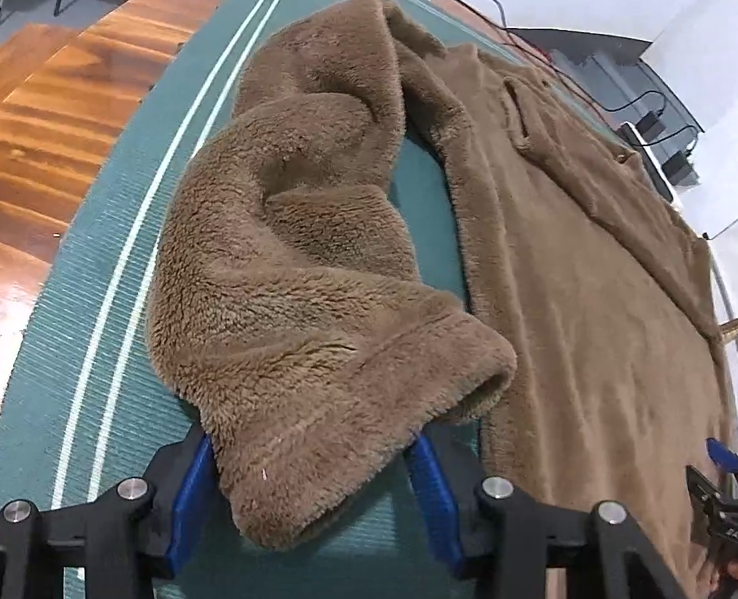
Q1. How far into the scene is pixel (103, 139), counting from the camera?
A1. roughly 16.0cm

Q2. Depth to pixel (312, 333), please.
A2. roughly 11.7cm

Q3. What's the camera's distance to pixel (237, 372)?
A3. roughly 10.7cm

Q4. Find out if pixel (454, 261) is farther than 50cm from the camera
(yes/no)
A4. no

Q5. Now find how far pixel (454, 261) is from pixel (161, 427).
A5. roughly 17.0cm

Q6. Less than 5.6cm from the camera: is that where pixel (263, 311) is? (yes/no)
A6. no

